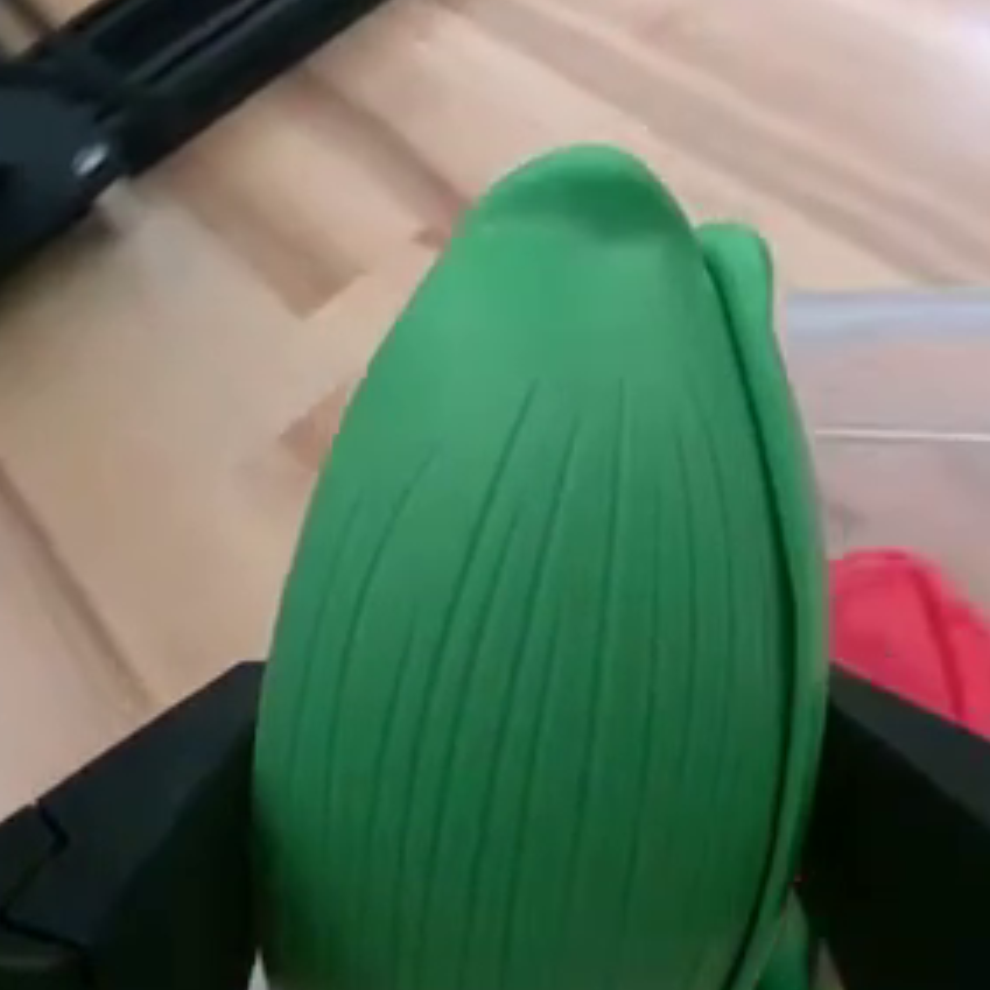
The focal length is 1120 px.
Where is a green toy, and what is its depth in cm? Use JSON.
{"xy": [540, 718], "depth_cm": 7.9}
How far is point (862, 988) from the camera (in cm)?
9.0
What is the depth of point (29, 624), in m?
0.292
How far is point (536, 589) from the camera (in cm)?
7.8
